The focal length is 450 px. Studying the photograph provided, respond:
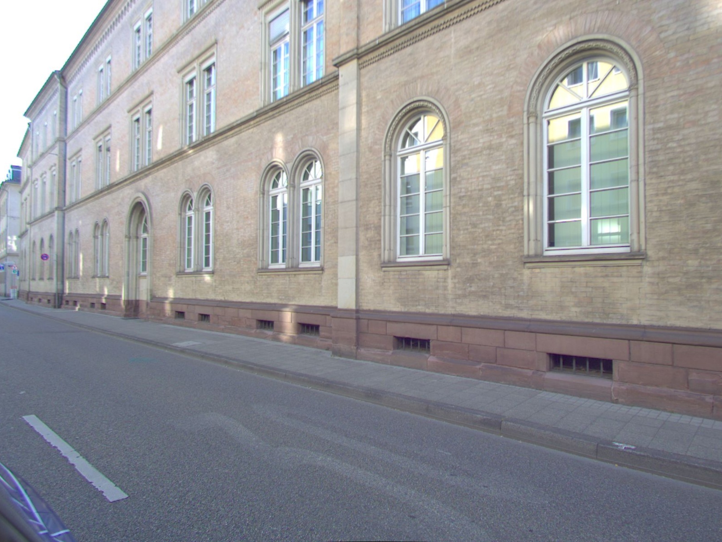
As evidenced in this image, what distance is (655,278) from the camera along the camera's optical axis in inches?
204

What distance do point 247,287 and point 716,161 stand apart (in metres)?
10.6

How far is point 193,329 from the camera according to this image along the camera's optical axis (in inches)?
576

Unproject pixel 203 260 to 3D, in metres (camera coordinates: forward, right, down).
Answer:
(15.08, -5.17, -0.33)

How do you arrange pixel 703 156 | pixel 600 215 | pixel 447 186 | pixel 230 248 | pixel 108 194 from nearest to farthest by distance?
1. pixel 703 156
2. pixel 600 215
3. pixel 447 186
4. pixel 230 248
5. pixel 108 194

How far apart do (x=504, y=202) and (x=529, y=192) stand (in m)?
0.41

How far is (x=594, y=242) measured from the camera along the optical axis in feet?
19.5

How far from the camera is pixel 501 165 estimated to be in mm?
6648

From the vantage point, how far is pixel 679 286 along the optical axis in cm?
502

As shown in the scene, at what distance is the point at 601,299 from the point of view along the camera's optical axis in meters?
5.59

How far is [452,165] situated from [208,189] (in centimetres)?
955

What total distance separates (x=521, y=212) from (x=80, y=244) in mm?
26268

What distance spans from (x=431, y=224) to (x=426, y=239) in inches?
20.5

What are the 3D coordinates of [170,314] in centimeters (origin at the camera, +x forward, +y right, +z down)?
(1618, -669, 148)

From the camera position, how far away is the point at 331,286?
992 centimetres

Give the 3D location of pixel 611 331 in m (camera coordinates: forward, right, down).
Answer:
(5.50, 3.14, 0.74)

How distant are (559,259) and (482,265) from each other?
47.9 inches

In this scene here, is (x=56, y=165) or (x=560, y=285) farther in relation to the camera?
(x=56, y=165)

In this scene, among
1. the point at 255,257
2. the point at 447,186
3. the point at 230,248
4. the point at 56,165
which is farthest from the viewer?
the point at 56,165

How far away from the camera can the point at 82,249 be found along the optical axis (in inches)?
995

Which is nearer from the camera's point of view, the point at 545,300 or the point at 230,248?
the point at 545,300

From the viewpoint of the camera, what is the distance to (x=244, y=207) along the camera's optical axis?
1279 centimetres
